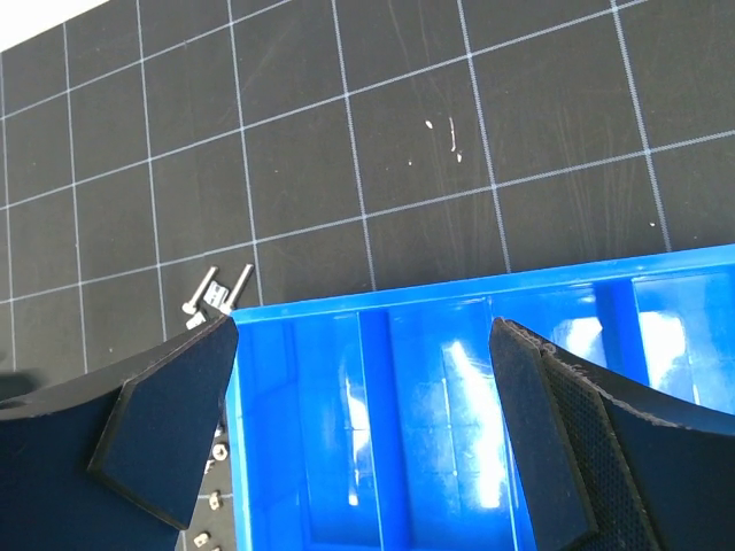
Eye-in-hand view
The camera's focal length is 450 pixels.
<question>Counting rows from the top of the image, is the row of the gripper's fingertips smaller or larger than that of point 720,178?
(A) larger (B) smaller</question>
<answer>A</answer>
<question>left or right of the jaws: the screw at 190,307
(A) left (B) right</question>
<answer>A</answer>
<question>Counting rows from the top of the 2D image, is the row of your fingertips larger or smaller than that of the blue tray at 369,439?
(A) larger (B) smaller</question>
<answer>B</answer>
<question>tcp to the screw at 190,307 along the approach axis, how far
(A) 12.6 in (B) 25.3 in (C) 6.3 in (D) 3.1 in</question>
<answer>C</answer>
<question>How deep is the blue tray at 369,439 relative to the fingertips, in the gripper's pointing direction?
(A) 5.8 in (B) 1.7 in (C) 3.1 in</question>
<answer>B</answer>
